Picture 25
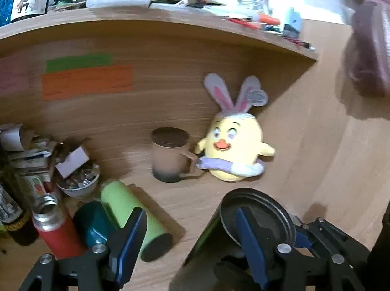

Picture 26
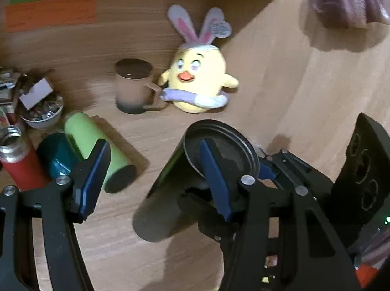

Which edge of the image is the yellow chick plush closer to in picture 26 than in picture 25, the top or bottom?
Top
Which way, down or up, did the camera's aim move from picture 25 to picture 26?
Down
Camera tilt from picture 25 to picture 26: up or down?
Down
